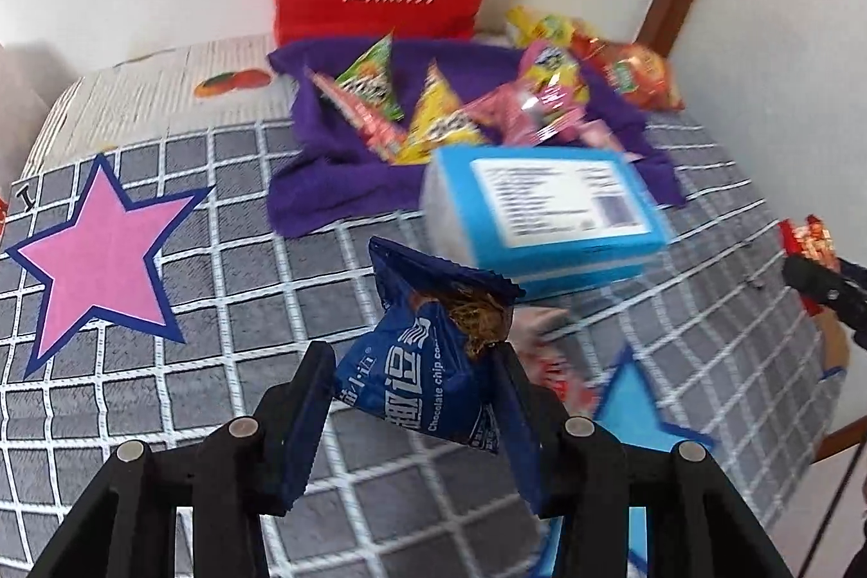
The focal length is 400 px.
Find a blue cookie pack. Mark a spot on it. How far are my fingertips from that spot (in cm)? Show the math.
Where the fingertips would meet: pixel (409, 355), depth ≈ 13.1 cm
Blue cookie pack: pixel (415, 371), depth ≈ 10.2 cm
Ahead = object depth - fingertip depth = 10.2 - 13.1 = -2.9 cm
Right of the fingertips ≈ 0.2 cm
Down from the fingertips ≈ -0.3 cm
Distance = sqrt(ahead^2 + right^2 + down^2) = sqrt((-2.9)^2 + 0.2^2 + (-0.3)^2) = 2.9 cm
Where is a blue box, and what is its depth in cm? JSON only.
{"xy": [561, 220], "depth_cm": 21.8}
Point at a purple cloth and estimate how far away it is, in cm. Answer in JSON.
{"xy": [336, 180], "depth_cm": 24.2}
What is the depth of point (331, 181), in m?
0.24
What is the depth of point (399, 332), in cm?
10.8
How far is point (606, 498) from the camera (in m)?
0.05
